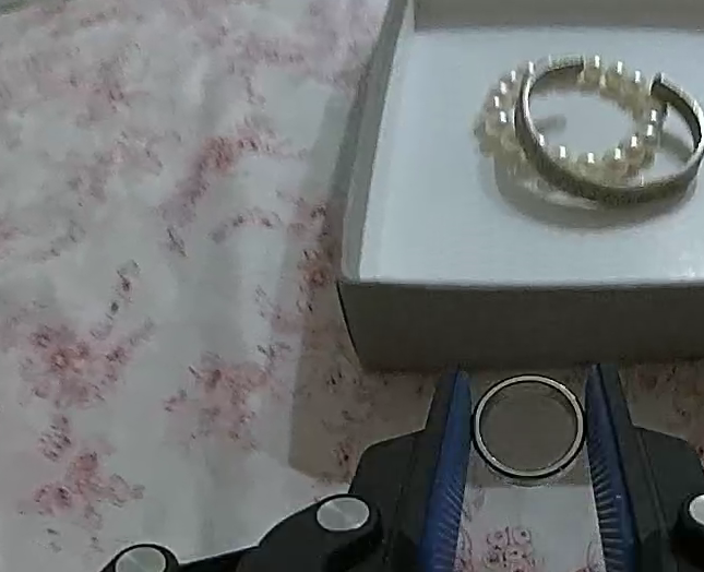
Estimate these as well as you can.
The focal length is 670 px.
Is the spot at (142, 200) nearer the camera than the spot at (48, 432) is?

No

How far off is the spot at (166, 42) from whoever took this picture? Round it.

0.32 m

camera to the spot at (577, 75) distance pls
Round it.

0.24 m

Give the depth of the spot at (681, 418) relative to the camera. Round it.

0.15 m

